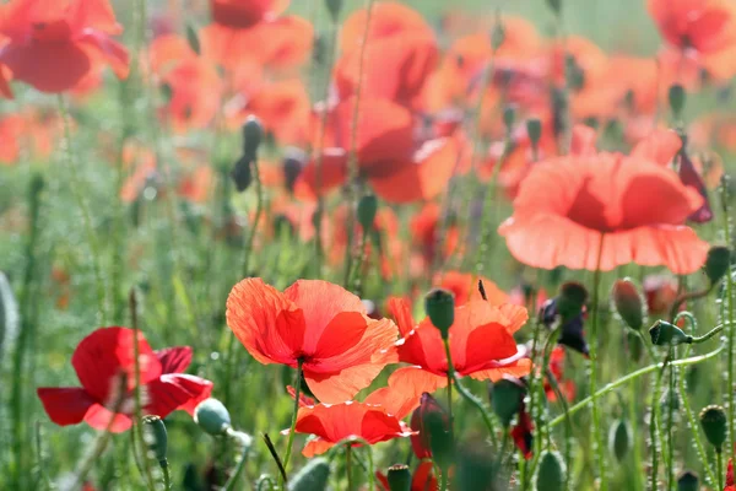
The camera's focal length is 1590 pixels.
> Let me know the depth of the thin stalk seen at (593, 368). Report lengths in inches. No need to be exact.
23 inches
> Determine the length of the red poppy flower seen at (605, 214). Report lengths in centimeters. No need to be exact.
8 centimeters
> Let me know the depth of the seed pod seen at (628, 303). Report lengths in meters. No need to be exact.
0.59 meters
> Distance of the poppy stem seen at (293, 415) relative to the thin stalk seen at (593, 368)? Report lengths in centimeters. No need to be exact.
11 centimeters
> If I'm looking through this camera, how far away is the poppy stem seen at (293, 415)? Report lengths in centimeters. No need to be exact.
55 centimeters
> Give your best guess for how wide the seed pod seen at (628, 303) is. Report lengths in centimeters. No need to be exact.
1 centimeter
